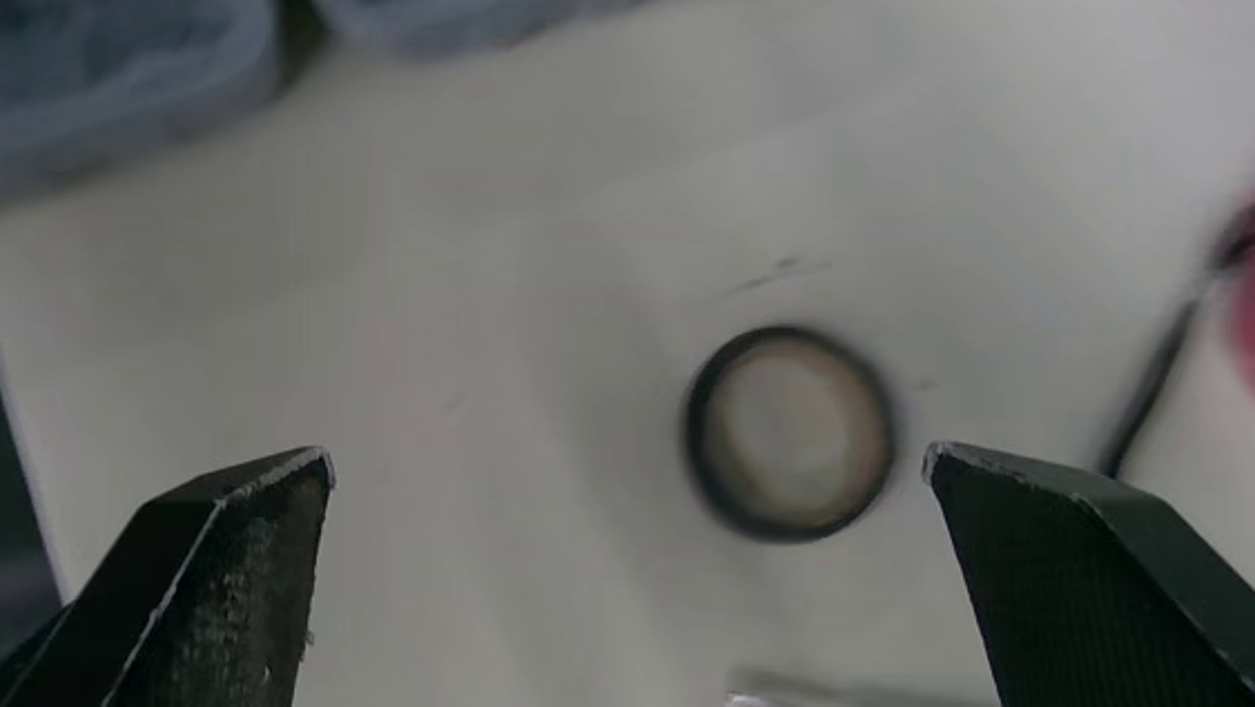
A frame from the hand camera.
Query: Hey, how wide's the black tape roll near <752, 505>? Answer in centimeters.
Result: 4.5 centimeters
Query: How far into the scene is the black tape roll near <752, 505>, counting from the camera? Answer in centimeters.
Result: 17.6 centimeters
